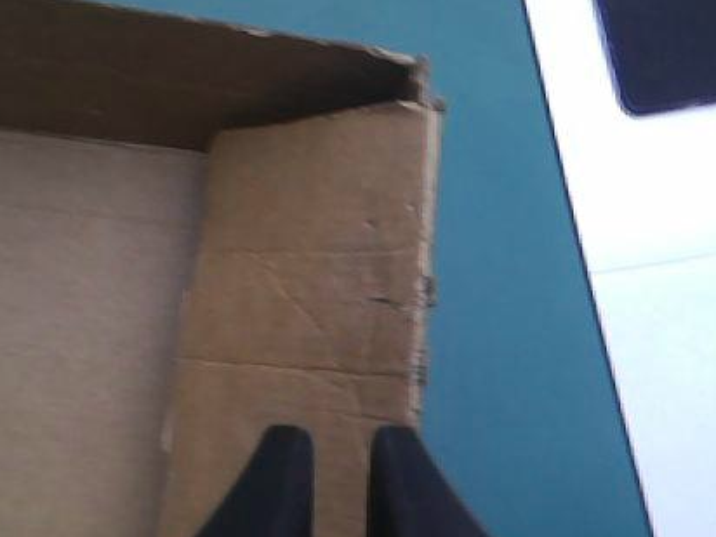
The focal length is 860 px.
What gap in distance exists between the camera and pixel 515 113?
384mm

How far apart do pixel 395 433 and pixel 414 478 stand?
1.5 centimetres

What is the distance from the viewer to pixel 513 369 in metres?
0.365

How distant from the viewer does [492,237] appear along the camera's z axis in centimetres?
37.3

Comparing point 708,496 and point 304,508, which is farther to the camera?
point 708,496

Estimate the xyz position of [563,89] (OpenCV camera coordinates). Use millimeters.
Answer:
(93, -81, 393)

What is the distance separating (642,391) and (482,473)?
3.14 inches

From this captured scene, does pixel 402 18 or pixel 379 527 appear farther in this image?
pixel 402 18

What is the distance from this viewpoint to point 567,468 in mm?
362

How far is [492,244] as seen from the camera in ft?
1.224

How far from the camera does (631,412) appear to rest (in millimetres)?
373

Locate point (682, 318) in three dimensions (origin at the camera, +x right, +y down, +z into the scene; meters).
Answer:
(0.142, 0.022, 0.383)

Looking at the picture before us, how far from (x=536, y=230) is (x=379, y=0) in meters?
0.124

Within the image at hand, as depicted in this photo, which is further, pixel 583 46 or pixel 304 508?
pixel 583 46

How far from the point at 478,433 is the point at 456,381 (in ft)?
0.076

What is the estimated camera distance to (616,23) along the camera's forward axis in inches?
15.82

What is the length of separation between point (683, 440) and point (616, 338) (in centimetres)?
5.1

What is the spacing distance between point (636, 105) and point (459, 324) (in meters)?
0.133

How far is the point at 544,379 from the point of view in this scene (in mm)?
366

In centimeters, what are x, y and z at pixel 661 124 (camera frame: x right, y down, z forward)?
(13.8, -6.6, 39.7)

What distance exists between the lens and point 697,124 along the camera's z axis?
39.9 centimetres
